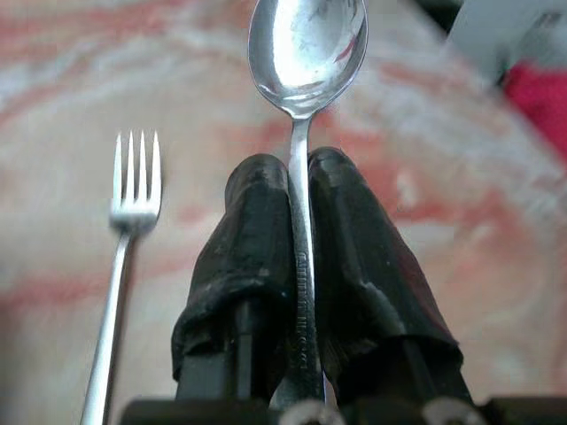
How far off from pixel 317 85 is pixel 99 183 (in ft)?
0.44

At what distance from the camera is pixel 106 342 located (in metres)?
0.13

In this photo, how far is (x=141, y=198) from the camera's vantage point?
0.18m

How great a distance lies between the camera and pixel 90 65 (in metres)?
0.27

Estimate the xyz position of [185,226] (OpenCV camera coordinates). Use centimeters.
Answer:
(-4.6, 0.9, 17.4)

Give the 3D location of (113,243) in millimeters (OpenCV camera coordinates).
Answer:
(-76, 16, 164)

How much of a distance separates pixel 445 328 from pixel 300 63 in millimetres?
88

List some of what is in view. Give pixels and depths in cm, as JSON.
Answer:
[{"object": "spoon", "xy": [306, 61], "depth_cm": 11.5}]

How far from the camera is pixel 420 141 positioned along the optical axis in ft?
0.79

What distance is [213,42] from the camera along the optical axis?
0.30 m

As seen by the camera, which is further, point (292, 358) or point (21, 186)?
point (21, 186)

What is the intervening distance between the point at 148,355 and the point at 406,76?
281 mm

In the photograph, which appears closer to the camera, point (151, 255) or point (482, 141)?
point (151, 255)

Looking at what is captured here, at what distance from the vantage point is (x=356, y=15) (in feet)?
0.38

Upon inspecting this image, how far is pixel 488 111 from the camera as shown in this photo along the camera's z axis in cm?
27.4

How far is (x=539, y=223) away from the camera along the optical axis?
202 mm

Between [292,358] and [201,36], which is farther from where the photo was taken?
[201,36]

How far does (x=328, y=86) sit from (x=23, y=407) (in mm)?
146
